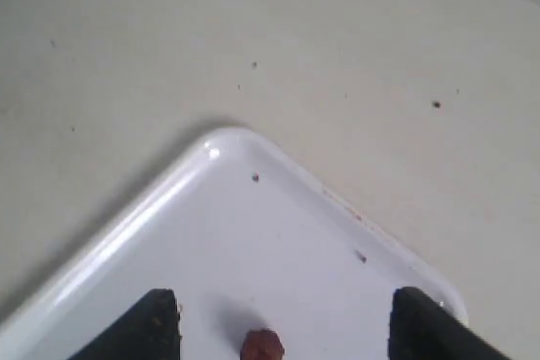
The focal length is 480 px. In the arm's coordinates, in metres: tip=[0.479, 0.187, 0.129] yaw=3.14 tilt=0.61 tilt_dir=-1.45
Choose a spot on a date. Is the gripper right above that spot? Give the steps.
Date: at (262, 352)
Spot straight below the gripper: (301, 316)
Error right in the image ≈ -0.019 m
Error up in the image ≈ -0.018 m
Image right, in the arm's axes = (cos(yaw), sin(yaw)) = (cos(3.14), sin(3.14)) = (-1.000, 0.002)
Image up, in the arm's axes = (-sin(yaw), cos(yaw)) = (-0.002, -1.000)
Move = error right · image right + error up · image up = -0.019 · (-1.000, 0.002) + (-0.018) · (-0.002, -1.000) = (0.019, 0.018) m
New position = tip + move = (0.479, 0.187) + (0.019, 0.018) = (0.498, 0.205) m
Length of the move = √(0.019² + 0.018²) = 0.026 m
Lined up (within 0.02 m)? 0.026 ≥ 0.02, so no
